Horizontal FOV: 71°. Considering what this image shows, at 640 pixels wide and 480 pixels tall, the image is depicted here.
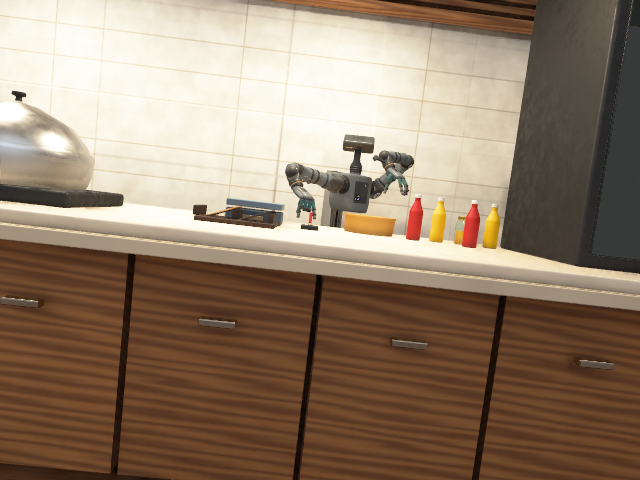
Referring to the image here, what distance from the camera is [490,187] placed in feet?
9.91

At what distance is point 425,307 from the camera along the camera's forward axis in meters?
1.52

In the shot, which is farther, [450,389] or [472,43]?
[472,43]

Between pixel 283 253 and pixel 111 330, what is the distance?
2.131ft

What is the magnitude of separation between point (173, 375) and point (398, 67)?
235.9cm

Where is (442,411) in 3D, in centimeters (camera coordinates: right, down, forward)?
(42.2, 59.1, 154.8)

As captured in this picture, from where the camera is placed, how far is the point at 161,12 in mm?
2878

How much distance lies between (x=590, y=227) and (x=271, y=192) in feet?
6.21

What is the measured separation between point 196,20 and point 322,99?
3.110 feet

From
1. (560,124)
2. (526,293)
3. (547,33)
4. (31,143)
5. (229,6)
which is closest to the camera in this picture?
(526,293)

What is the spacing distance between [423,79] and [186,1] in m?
1.61

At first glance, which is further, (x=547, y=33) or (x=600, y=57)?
(x=547, y=33)

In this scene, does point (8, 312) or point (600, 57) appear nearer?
point (8, 312)

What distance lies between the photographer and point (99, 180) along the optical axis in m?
2.96

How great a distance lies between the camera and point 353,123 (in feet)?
9.73

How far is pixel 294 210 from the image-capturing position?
9.855 ft

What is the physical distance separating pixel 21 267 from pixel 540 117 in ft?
7.17

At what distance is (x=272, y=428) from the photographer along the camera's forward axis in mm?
1539

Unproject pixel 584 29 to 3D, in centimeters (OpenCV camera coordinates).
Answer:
(105.8, -84.2, 179.6)

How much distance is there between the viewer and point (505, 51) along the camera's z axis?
9.670ft

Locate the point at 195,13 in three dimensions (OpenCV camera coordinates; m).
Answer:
(-0.799, -1.454, 2.883)

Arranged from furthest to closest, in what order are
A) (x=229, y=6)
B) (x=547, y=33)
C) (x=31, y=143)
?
(x=229, y=6), (x=547, y=33), (x=31, y=143)

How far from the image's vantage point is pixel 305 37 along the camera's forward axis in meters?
2.91
